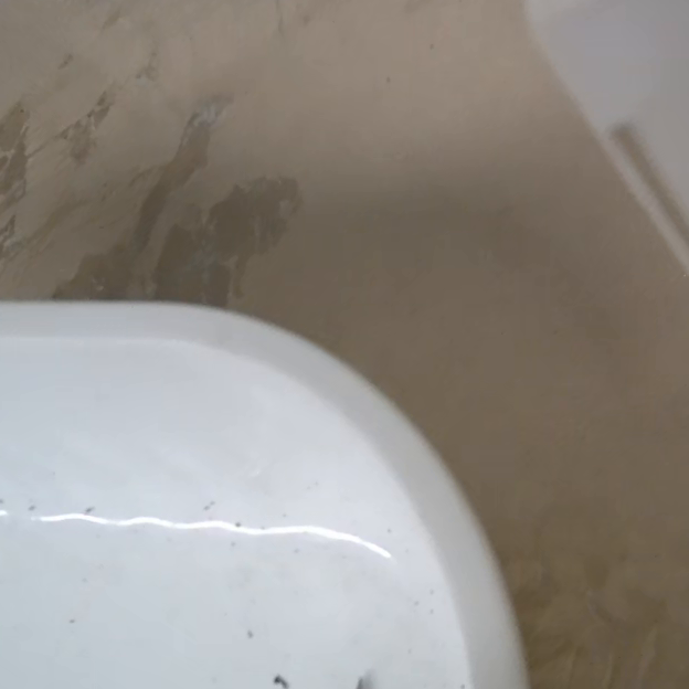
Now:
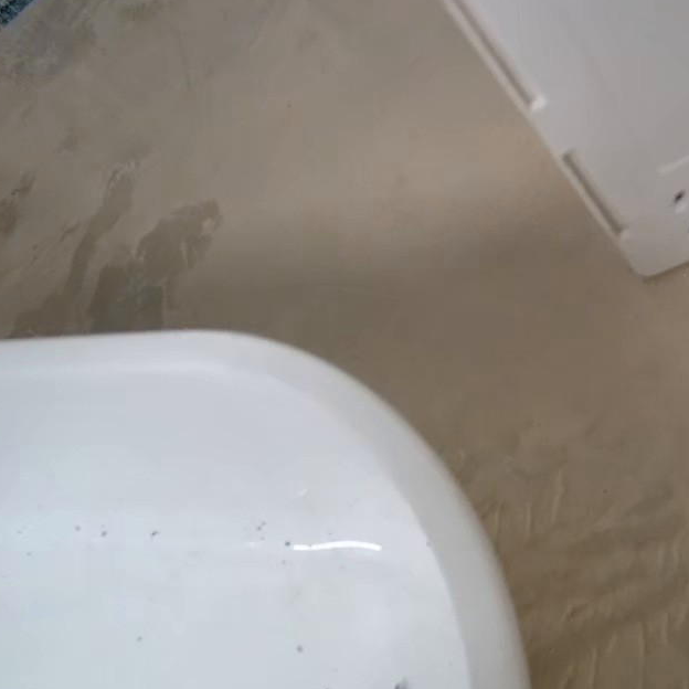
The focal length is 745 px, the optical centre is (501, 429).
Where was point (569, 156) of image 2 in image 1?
out of view
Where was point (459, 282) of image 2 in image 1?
[561, 354]
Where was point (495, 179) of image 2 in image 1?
[620, 234]
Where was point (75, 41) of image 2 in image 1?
out of view
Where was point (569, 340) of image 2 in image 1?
[685, 467]
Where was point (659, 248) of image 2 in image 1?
out of view
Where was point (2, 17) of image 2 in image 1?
out of view
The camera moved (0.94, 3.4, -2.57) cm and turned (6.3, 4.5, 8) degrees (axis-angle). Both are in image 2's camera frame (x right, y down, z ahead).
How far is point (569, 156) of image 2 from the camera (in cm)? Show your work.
Match in image 1: out of view, so can't triangulate
Depth by eye ≈ 11.6 cm
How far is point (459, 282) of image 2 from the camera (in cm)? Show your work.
Match in image 1: (561, 354)
Lens distortion: small, but non-square pixels can throw off triangulation
Depth by eye ≈ 17.5 cm
